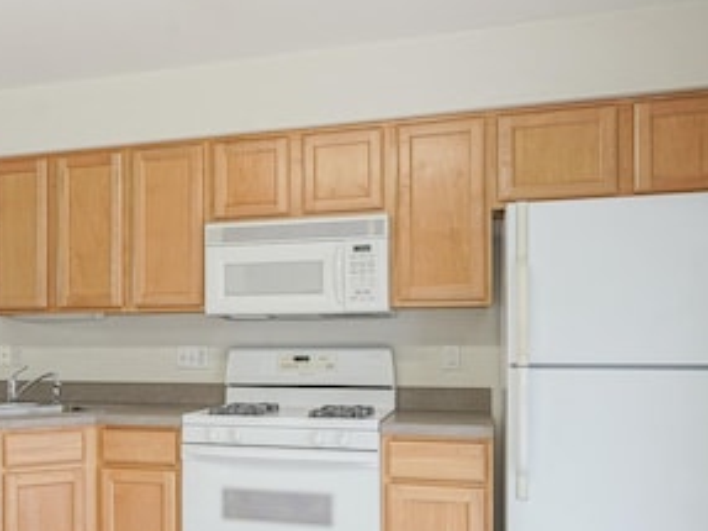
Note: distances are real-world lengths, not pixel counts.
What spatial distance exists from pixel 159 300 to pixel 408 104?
1.36 meters

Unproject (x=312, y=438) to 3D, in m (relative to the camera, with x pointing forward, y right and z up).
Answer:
(3.02, -0.17, -0.67)

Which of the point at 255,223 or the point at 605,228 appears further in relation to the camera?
the point at 255,223

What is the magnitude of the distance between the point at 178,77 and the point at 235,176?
20.4 inches

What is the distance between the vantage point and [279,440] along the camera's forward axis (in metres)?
3.04

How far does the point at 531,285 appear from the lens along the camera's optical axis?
9.46ft

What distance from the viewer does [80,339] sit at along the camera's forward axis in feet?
12.7

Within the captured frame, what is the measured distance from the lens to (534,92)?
10.7 ft

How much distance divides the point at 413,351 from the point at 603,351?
3.20ft

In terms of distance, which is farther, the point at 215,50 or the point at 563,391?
the point at 215,50

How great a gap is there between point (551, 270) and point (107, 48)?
76.9 inches

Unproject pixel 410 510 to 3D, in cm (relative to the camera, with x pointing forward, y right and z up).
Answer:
(299, 20, -93)

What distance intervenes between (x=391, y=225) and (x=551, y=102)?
75 cm

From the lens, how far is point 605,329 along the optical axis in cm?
283

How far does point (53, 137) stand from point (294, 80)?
1.18 meters

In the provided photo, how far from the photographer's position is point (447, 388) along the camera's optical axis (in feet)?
11.7

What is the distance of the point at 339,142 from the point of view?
11.3 ft

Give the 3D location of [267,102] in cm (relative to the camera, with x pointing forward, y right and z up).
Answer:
(345, -39, 70)

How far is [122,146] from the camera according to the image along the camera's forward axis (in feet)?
11.7

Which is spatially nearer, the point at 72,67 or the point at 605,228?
the point at 605,228

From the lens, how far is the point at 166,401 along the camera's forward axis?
12.3ft
